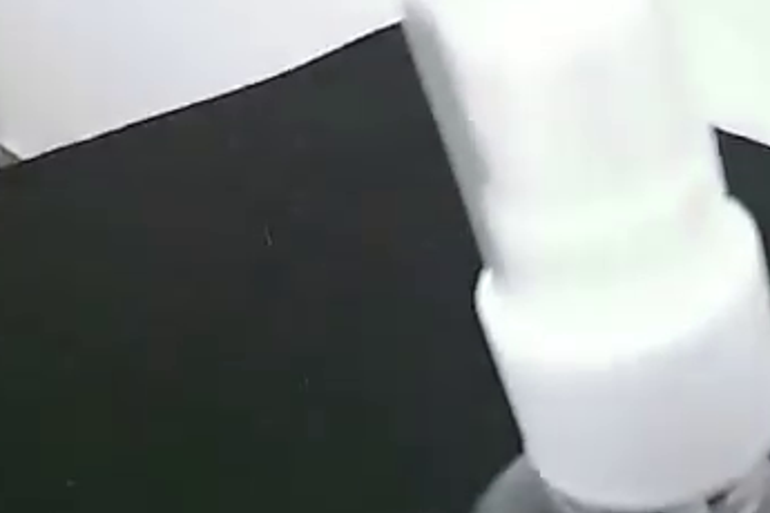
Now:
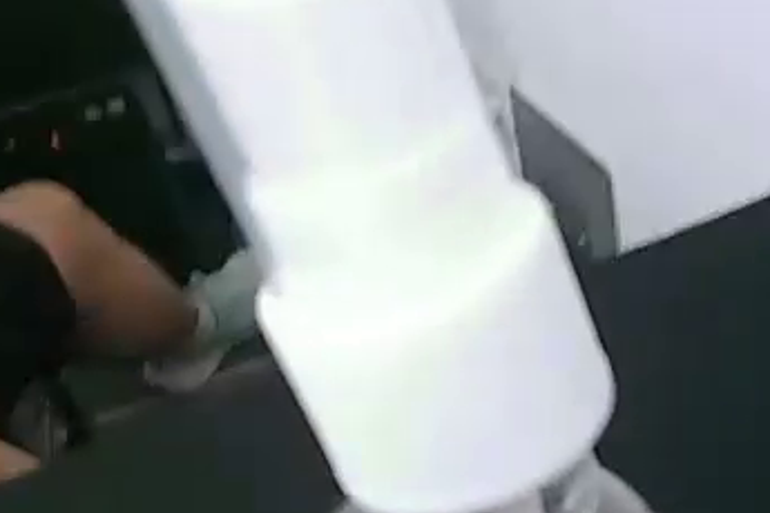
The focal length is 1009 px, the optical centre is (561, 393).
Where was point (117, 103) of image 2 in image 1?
out of view
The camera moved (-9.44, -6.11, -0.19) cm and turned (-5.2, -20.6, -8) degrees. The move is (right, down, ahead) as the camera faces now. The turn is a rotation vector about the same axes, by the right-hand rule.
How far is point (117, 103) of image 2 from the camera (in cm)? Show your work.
In image 1: out of view, so can't triangulate
Depth by eye ≈ 146.3 cm
